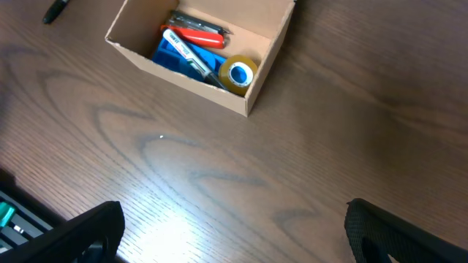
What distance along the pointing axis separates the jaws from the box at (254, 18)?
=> 308 millimeters
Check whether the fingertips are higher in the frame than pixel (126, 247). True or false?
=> true
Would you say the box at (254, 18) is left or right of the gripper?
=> right
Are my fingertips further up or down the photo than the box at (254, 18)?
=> down
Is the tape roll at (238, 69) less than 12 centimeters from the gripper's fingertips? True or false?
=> false
